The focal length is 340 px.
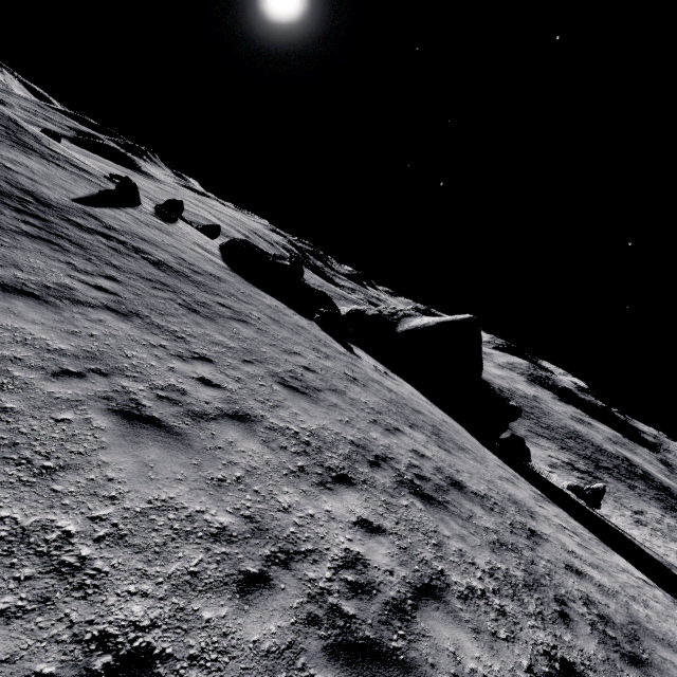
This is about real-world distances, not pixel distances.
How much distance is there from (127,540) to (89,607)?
657 mm

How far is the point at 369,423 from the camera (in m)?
9.30

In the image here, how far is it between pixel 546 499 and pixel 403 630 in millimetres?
11777

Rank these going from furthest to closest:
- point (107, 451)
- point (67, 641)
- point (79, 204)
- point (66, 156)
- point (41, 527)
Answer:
point (66, 156) → point (79, 204) → point (107, 451) → point (41, 527) → point (67, 641)

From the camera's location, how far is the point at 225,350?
29.1ft

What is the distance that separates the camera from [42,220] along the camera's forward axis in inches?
424

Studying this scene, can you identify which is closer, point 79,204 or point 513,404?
point 79,204

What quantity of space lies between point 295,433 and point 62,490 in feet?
12.9

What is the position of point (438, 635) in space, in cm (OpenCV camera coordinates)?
(126, 373, 425)

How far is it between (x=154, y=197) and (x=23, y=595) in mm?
91180

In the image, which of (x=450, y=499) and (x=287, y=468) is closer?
(x=287, y=468)

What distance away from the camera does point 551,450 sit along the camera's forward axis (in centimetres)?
4775

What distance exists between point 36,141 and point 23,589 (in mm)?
30927

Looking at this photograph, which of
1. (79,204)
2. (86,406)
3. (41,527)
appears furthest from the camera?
(79,204)

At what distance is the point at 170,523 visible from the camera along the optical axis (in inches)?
151

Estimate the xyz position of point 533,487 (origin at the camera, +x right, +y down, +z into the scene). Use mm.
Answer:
(7977, 6075, 13836)

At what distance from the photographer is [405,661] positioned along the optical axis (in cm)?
372

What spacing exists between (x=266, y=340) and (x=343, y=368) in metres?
3.39

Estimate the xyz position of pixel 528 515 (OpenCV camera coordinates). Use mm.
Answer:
(5438, 5075, 9695)

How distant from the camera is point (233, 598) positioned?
3.43 meters

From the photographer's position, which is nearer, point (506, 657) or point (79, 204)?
point (506, 657)

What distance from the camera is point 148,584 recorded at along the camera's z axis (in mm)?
3172

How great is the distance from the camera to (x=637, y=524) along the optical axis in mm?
34406
